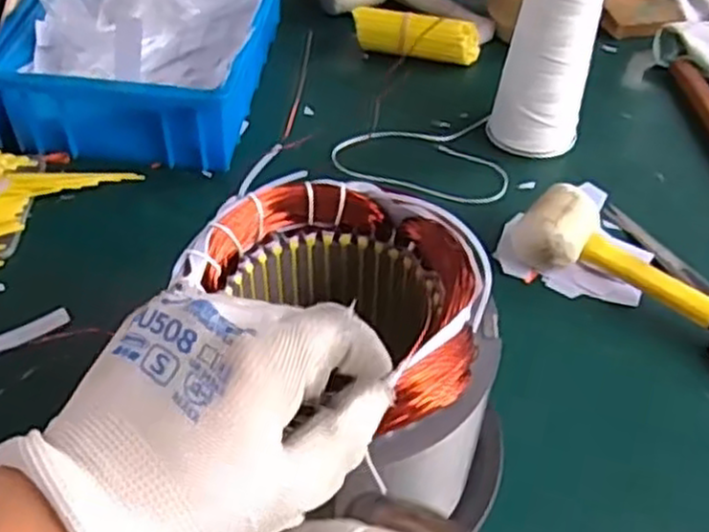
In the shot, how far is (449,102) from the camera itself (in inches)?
32.15

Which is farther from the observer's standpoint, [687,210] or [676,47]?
[676,47]

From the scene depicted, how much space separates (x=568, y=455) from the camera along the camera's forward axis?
0.51 m

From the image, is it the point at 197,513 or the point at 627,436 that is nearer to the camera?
the point at 197,513

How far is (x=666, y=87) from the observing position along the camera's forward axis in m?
0.77

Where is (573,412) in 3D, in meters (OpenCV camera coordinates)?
(0.149, 0.100, 0.524)

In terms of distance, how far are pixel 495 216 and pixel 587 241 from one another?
87 mm

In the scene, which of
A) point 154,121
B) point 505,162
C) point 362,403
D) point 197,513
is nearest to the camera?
point 197,513

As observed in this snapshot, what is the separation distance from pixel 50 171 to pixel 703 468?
550 mm

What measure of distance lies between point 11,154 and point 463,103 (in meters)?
0.45

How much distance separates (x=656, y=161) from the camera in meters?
0.69

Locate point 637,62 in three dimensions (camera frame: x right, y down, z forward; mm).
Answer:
(295, -212, 803)

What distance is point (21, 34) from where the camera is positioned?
0.64 metres

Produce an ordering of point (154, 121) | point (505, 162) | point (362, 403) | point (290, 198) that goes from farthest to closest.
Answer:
point (505, 162) > point (154, 121) > point (290, 198) > point (362, 403)

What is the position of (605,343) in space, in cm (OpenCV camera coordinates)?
(17.9, 5.5, 55.1)

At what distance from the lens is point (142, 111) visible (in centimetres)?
60.2

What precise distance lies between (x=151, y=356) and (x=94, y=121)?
0.43 m

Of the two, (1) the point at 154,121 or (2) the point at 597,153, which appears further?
(2) the point at 597,153

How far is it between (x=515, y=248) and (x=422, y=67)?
0.31m

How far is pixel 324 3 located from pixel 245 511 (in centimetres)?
71.7

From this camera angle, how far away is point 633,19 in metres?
0.84

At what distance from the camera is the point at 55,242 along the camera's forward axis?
1.936 ft

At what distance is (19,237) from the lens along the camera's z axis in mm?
590
